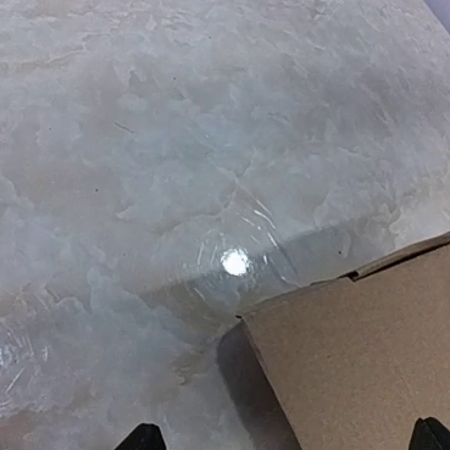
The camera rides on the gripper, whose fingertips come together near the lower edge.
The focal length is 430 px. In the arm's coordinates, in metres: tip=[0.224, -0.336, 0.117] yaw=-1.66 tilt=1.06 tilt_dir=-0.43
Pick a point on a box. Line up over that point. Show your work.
Box: pixel (384, 345)
Going straight down, the gripper lands at: (164, 443)
Gap right in the picture ≈ 0.078 m
Gap up in the picture ≈ 0.042 m
Picture right, in the arm's axes = (cos(yaw), sin(yaw)) = (cos(-1.66), sin(-1.66)) = (-0.089, -0.996)
Picture up, in the arm's axes = (-sin(yaw), cos(yaw)) = (0.996, -0.089)
Move = gap right · picture right + gap up · picture up = 0.078 · (-0.089, -0.996) + 0.042 · (0.996, -0.089) = (0.035, -0.081) m
Target = tip + move = (0.224, -0.336) + (0.035, -0.081) = (0.259, -0.417) m
Distance to move = √(0.035² + (-0.081)²) = 0.088 m
Lined up before the move (within 0.02 m)? 0.088 ≥ 0.02, so no
